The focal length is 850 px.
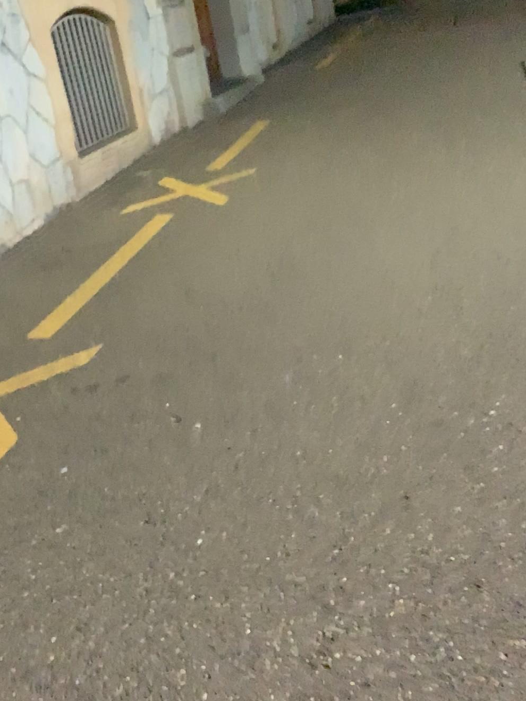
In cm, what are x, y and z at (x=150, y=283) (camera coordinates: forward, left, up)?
(447, 59, 35)

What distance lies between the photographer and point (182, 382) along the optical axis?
3.39 meters

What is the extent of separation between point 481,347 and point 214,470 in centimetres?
115

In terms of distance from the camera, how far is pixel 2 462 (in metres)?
3.06

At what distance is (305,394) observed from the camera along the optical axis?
3133 millimetres

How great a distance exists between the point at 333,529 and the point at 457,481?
401 mm

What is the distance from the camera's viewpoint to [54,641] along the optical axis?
2.18m

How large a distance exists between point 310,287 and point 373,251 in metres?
0.51

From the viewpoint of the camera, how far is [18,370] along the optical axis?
3728 millimetres

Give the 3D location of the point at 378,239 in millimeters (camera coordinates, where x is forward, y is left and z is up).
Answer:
(4548, -615, 596)

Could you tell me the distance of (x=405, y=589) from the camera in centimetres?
216

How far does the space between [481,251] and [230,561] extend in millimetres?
2346

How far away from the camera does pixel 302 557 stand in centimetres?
232

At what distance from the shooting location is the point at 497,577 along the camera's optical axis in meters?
2.14

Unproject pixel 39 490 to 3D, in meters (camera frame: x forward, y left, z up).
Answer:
(2.85, 0.74, -0.46)

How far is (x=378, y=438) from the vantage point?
2.80m
